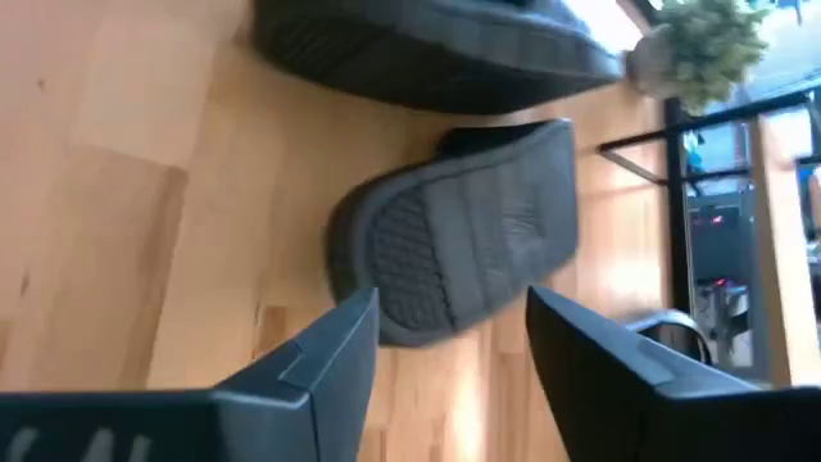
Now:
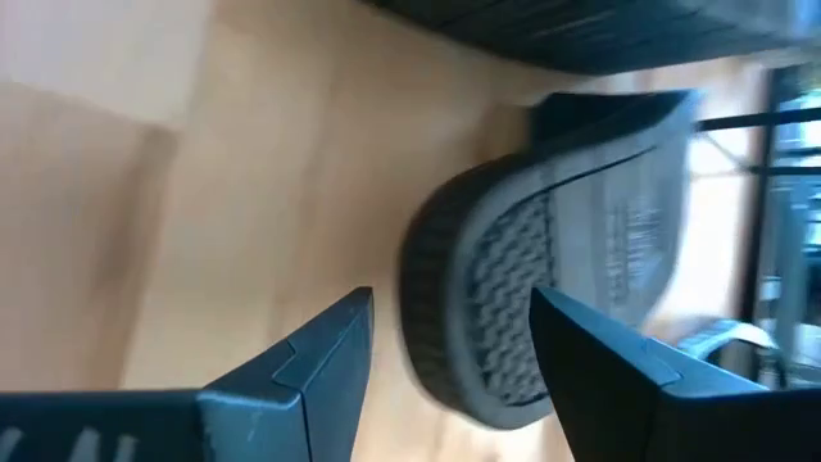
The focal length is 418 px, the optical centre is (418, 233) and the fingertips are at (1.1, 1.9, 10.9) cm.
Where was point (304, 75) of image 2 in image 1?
[270, 129]
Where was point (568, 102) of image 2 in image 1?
[467, 134]
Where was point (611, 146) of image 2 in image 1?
[470, 159]
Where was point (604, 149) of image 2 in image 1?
[464, 161]
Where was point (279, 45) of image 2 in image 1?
[251, 111]
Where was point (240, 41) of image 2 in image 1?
[225, 111]
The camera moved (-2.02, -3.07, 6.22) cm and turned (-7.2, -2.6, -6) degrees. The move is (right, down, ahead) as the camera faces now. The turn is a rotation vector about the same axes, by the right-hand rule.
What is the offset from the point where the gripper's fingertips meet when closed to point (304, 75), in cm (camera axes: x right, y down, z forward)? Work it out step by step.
Same point in image 1: (270, 129)
Lens distortion: small, but there's too little parallax to triangulate reliably
Depth: about 13.7 cm
Right of the camera = (x - centre x) * depth / focal length = (304 - 418) * 13.7 / 418 = -3.7 cm
Down from the camera = (y - centre y) * depth / focal length = (75 - 233) * 13.7 / 418 = -5.2 cm
From the fingertips = (right, down, depth) - fingertips = (-3.7, -5.2, 13.7) - (1.1, 1.9, 10.9) = (-4.8, -7.1, 2.8) cm
Between the fingers? no
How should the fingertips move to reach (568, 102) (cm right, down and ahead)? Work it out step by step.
Same point in image 1: (467, 134)
Lens distortion: small
Corrected for the turn = (467, 134) rotated by (7.2, 2.6, 6) degrees = (502, 83)
Disparity in x = 502 - 568 = -66 px
Pixels from centre = 502 - 418 = 84 px
Depth = (focal length * move right - pixels from centre * move ahead) / disparity = (418 * (-2.02) - 84 * 6.22) / (-66) = (-844.36 - 522.48) / (-66) = -1366.84 / (-66) = 20.7 cm
Right of the camera: about 7.6 cm
Down from the camera: about -6.6 cm
From the fingertips = (right, down, depth) - fingertips = (7.6, -6.6, 20.7) - (1.1, 1.9, 10.9) = (6.5, -8.5, 9.8) cm
Between the fingers? no
